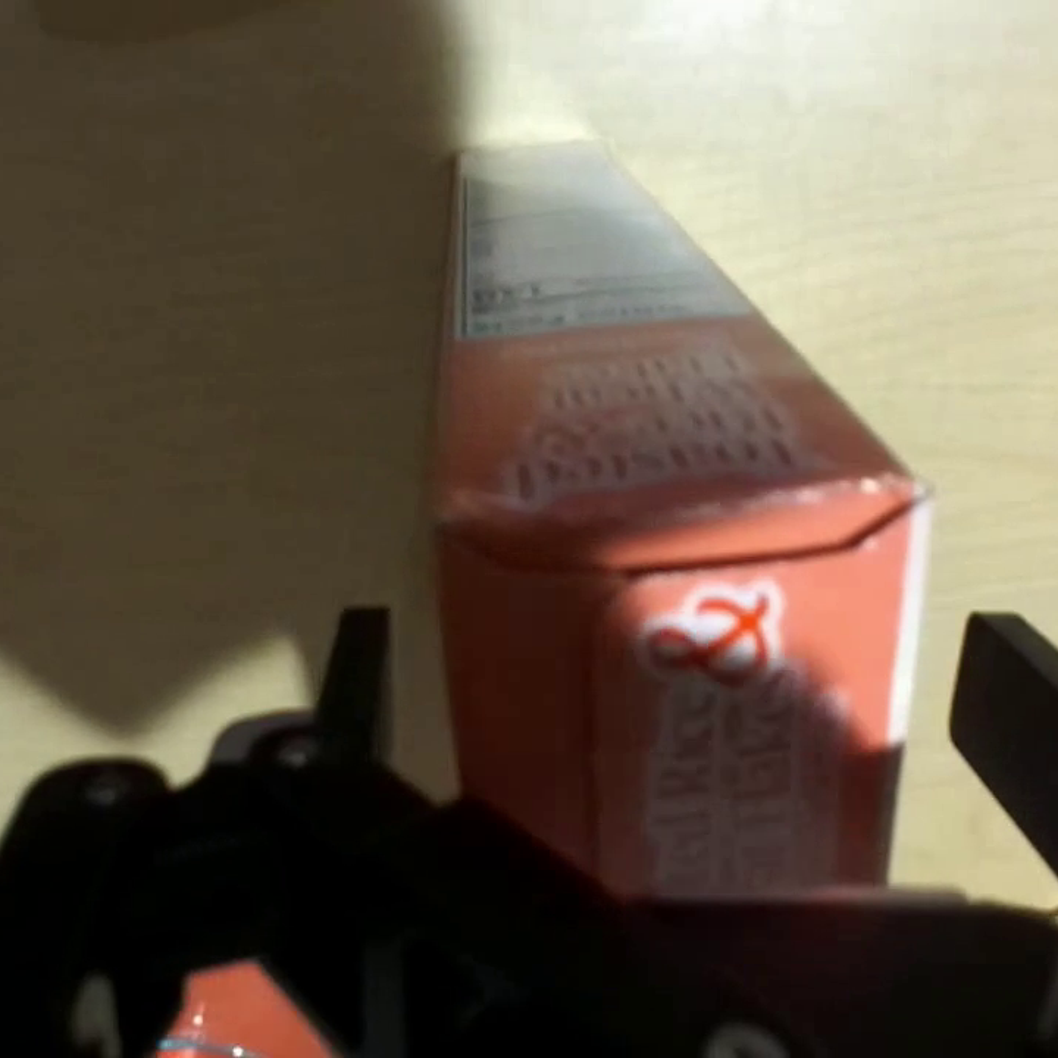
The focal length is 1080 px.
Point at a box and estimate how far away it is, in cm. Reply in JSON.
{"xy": [679, 512], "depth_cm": 10.7}
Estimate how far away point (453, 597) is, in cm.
11.7
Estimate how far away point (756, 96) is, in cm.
34.1
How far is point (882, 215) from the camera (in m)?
0.358
